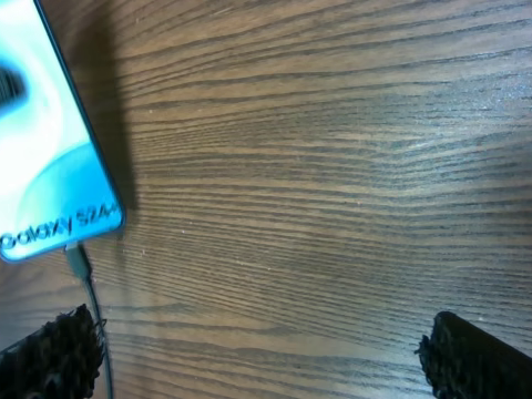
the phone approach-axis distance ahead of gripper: 4.9 inches
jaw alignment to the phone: 5.6 inches left, 0.4 inches up
